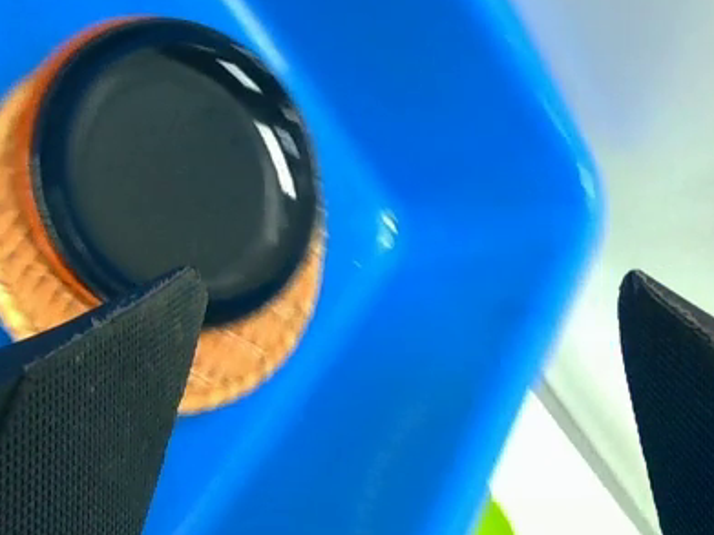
lateral move to align with the woven tan plate at [35, 294] (centimetres)	15.3 to the left
the black plate at [172, 157] left-right offset (centimetres)	11.7 to the left
range to the black plate at [172, 157] (centimetres)	33.3
